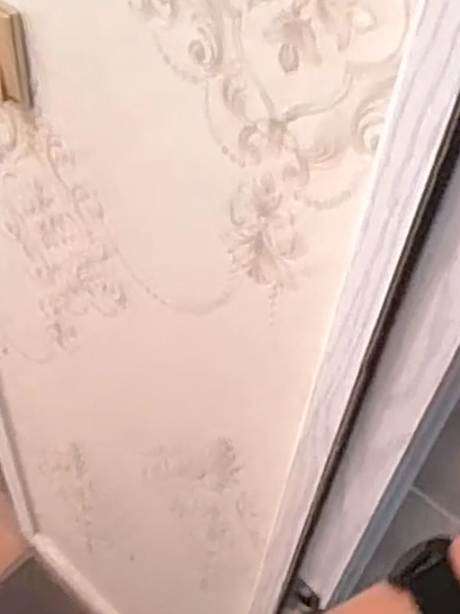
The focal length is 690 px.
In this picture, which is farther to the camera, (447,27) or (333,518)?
(333,518)

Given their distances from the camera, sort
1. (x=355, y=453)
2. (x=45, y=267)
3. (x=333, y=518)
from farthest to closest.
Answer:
(x=45, y=267)
(x=333, y=518)
(x=355, y=453)

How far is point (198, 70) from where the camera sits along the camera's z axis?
440 mm

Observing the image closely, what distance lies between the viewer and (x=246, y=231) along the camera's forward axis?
494 millimetres

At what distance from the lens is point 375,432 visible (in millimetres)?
420

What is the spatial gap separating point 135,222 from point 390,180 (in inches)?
13.61

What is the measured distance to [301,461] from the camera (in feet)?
1.59

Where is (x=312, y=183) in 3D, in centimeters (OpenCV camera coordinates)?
(5.1, -7.7, 42.8)

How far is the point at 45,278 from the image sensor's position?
812 millimetres

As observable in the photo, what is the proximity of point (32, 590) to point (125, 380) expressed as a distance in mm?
838

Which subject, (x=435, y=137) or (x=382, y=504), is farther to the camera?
(x=382, y=504)

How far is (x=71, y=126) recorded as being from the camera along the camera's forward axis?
59.3 centimetres

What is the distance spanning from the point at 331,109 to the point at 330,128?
12 mm

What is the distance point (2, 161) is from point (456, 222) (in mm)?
540

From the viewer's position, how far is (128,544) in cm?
137.9

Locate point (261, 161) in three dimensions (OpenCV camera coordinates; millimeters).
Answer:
(20, -95, 448)

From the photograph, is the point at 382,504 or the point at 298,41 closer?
the point at 298,41

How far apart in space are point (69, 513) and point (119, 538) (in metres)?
0.17

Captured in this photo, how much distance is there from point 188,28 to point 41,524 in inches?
56.12

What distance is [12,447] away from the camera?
140.5cm

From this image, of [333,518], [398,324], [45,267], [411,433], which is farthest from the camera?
[45,267]

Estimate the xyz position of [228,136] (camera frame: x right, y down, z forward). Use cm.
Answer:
(-0.1, -11.4, 45.6)

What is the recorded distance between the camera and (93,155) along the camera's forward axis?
600mm
